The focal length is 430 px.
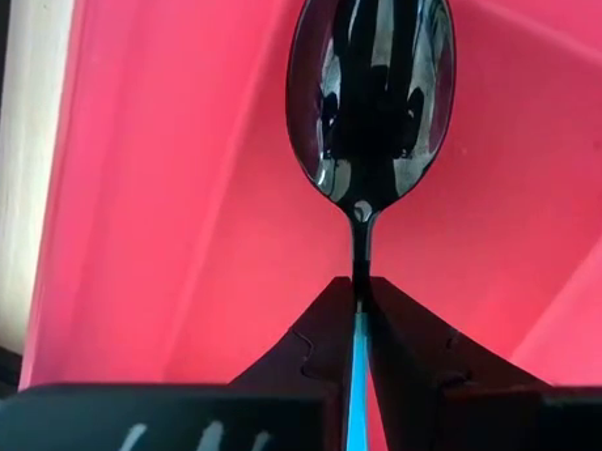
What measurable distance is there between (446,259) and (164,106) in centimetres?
9.5

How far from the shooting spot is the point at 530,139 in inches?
4.33

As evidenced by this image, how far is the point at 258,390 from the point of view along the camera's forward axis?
1.36 inches

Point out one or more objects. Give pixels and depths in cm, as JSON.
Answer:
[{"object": "blue-handled spoon", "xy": [369, 100], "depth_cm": 8.8}]

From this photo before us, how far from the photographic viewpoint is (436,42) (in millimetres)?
84

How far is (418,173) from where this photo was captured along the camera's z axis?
9.3 cm

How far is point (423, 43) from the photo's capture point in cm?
8.4

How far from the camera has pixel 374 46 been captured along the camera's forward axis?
8.4 centimetres

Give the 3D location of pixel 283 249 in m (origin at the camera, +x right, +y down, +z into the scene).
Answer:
(-0.005, 0.008, 0.135)

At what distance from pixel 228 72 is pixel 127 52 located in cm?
2.9

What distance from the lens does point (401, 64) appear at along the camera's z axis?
0.09 metres

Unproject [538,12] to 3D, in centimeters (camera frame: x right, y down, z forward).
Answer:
(5.8, -5.2, 9.9)

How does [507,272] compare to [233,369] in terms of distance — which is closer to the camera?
[507,272]

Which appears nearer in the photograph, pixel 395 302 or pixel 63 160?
pixel 395 302

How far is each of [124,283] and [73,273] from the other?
0.062 ft

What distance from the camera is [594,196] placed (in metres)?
0.11

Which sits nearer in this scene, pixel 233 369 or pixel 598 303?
pixel 598 303
